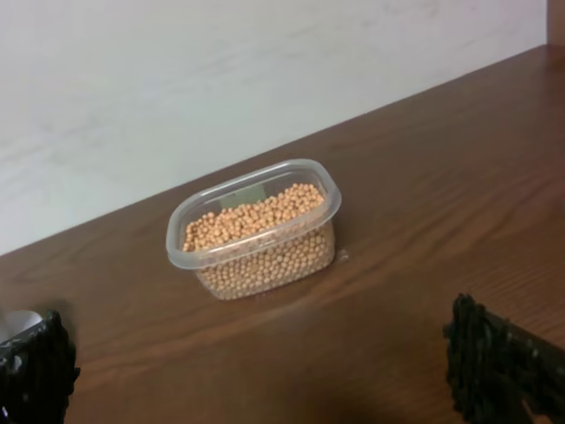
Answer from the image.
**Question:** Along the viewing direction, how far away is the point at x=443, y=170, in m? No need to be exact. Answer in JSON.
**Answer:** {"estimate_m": 0.44}

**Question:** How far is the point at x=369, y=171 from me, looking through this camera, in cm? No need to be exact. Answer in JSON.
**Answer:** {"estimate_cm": 48}

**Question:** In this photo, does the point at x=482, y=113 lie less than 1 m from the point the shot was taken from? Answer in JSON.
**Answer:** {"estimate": true}

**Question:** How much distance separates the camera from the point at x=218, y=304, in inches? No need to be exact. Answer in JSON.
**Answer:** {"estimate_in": 14}

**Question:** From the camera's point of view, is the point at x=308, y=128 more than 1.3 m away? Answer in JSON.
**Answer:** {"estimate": false}

